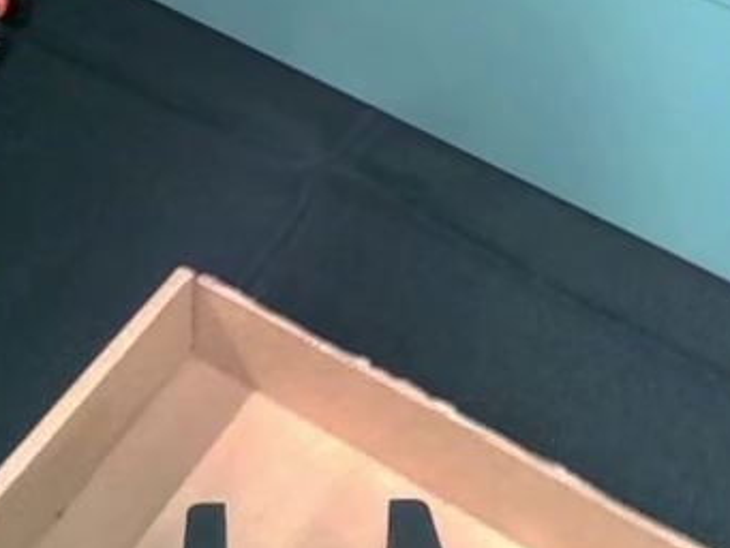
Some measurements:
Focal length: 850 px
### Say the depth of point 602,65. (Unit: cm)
59.0 cm

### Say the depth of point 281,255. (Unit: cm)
29.5 cm

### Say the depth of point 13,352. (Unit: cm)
25.3 cm

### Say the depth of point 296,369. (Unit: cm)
24.4 cm

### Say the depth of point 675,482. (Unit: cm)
27.5 cm

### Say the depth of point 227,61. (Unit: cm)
34.8 cm

